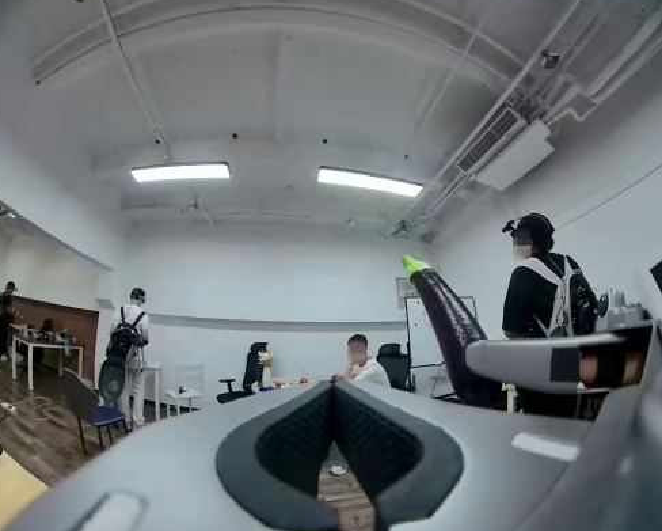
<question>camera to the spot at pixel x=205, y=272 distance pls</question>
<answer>Close to 321.2 cm.</answer>
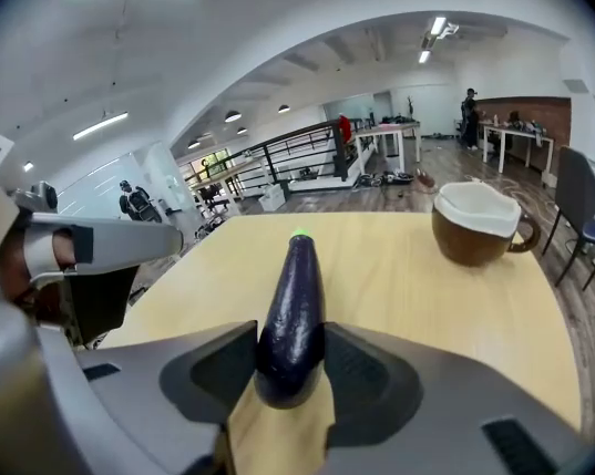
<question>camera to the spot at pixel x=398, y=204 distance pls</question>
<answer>Close to 173.8 cm.</answer>
